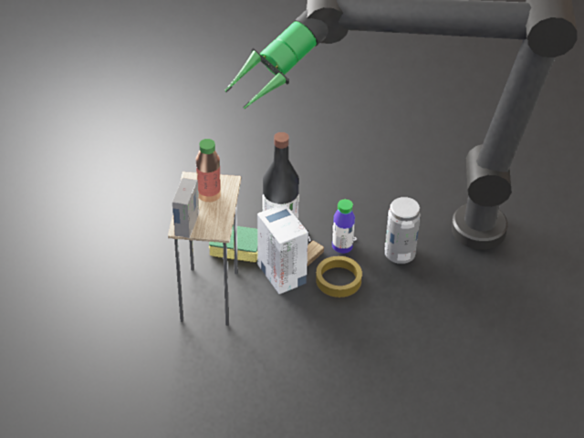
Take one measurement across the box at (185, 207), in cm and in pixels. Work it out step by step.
Physical size ≈ 10.9 cm
Edge pixels: (185, 178), (185, 236)
Apparent size = 236 - 178 = 58 px
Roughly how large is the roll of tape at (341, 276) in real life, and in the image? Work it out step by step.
Physical size ≈ 9.4 cm
Edge pixels: (316, 276), (360, 276)
Apparent size = 360 - 316 = 44 px
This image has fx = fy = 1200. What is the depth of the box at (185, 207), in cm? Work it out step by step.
Depth = focal length * physical size / apparent size = 1200 * 10.9 / 58 = 225.5 cm
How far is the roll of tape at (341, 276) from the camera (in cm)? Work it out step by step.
Depth = focal length * physical size / apparent size = 1200 * 9.4 / 44 = 256.4 cm
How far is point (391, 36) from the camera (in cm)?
316.3
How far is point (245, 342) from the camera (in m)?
2.41
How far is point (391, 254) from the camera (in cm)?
255.8
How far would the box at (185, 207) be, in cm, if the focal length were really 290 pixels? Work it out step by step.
Depth = focal length * physical size / apparent size = 290 * 10.9 / 58 = 54.5 cm
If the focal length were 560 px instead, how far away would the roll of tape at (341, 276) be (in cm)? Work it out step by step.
Depth = focal length * physical size / apparent size = 560 * 9.4 / 44 = 119.6 cm
